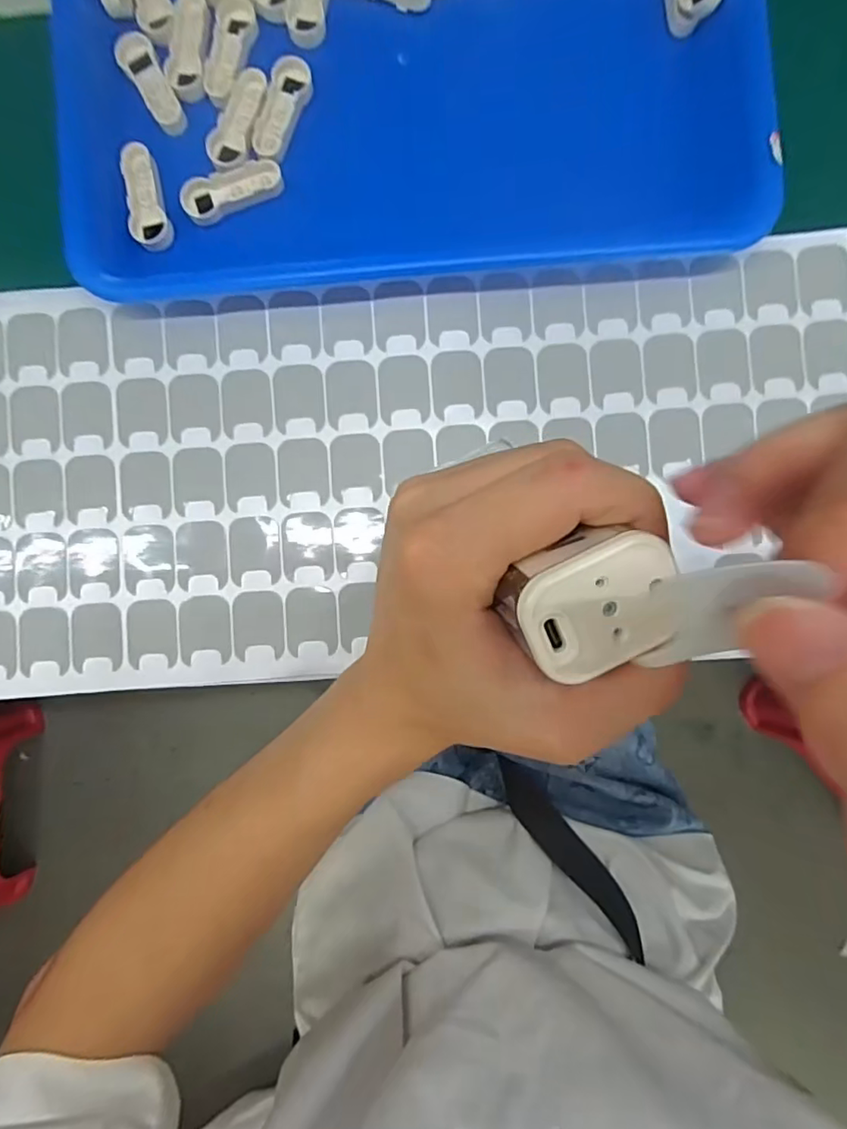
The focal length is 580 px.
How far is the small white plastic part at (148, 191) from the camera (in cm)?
29.5
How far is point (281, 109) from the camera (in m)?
0.288
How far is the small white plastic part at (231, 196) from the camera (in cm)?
29.2
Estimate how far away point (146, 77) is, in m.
0.291
